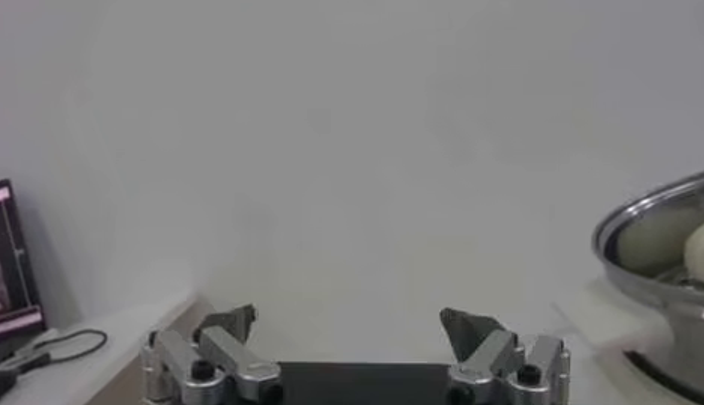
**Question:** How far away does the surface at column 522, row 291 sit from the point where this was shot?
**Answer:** 26.9 in or so.

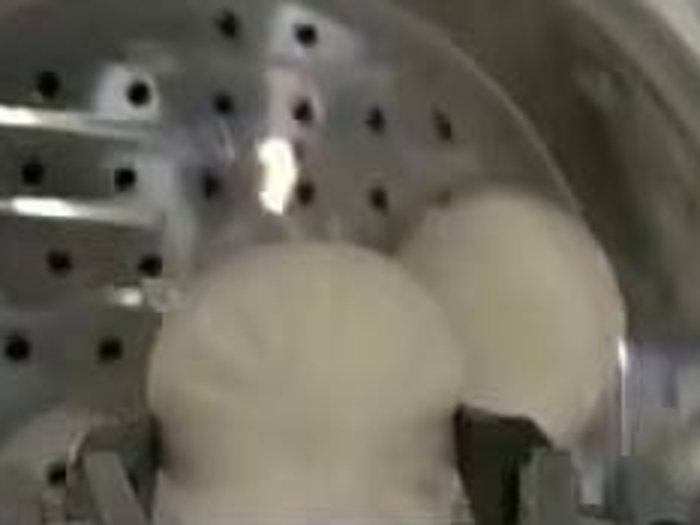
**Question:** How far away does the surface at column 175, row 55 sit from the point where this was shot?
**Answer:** 10.6 in or so.

